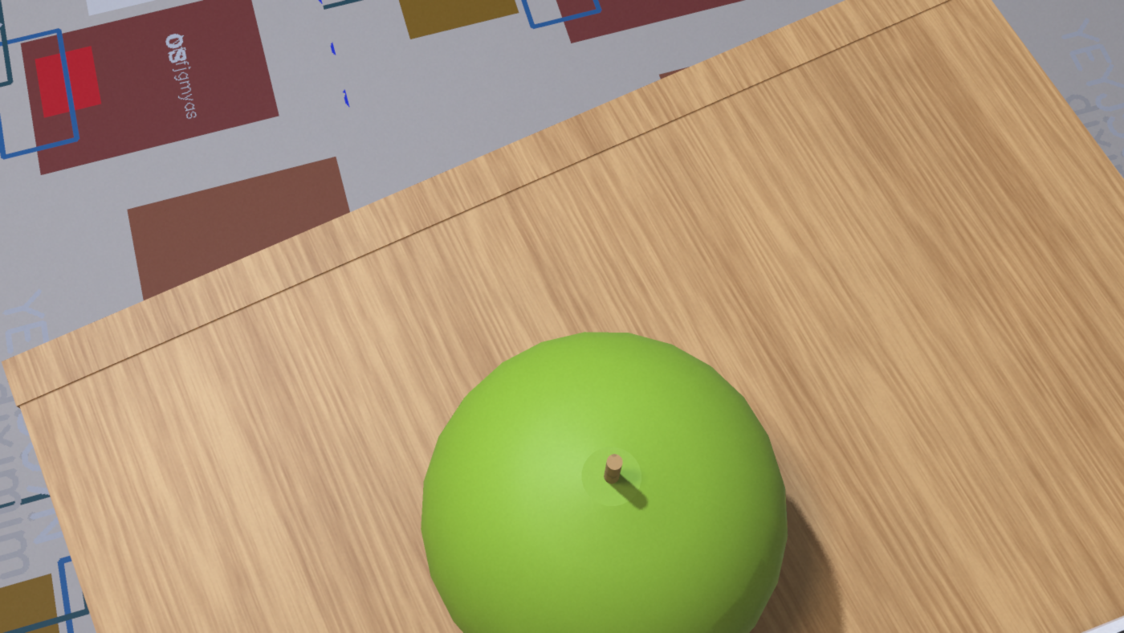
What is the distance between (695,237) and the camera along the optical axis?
0.885ft

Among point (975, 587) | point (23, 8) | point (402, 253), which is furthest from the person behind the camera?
point (23, 8)

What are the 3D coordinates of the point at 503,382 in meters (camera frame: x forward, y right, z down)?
(0.202, -0.010, 0.012)

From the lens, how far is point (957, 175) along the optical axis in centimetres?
27.6

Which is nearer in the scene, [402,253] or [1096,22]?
[402,253]

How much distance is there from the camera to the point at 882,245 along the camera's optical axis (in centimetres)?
26.9

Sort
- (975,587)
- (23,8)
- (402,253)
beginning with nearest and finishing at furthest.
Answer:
(975,587)
(402,253)
(23,8)

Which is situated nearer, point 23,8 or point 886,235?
point 886,235

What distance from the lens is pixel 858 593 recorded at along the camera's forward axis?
0.241 m

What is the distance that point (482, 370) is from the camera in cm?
25.8

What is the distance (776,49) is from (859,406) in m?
0.094

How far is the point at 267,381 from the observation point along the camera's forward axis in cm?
25.7

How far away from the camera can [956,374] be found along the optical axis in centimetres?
25.8

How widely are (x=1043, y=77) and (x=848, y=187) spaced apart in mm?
60

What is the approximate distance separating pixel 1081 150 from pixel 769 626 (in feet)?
0.461

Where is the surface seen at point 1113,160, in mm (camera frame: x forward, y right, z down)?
(808, 391, -111)

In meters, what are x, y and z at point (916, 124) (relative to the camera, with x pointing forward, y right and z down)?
(0.281, 0.087, -0.047)

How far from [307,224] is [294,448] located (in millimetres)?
555

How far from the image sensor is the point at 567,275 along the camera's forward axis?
0.266 m

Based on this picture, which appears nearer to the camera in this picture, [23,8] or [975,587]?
[975,587]

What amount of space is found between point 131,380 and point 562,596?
0.125 meters

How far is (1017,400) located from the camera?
0.256 metres

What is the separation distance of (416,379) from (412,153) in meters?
0.568
